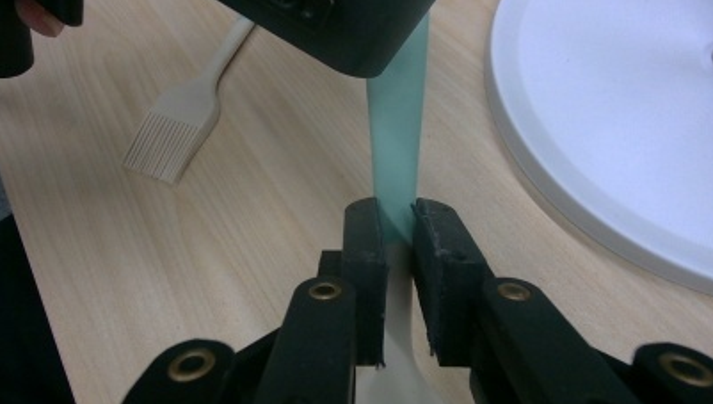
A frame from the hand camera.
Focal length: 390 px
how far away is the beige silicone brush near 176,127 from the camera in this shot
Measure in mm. 182 millimetres
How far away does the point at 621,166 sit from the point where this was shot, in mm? 151 millimetres
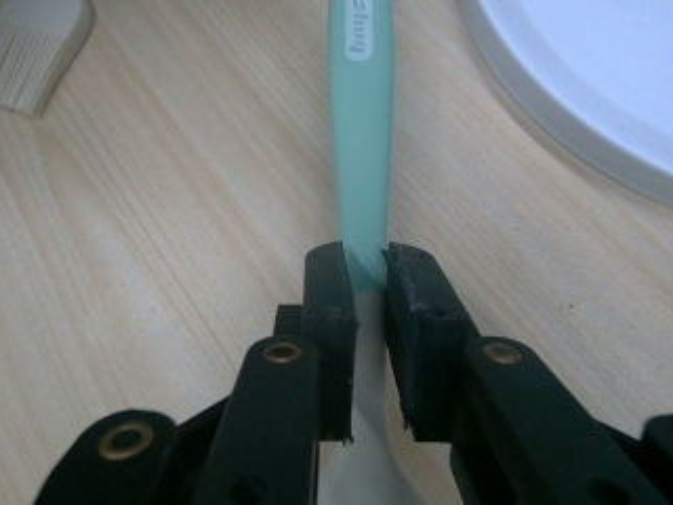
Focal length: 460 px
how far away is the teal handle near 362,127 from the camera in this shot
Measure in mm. 94 millimetres
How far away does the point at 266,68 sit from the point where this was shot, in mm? 153 millimetres
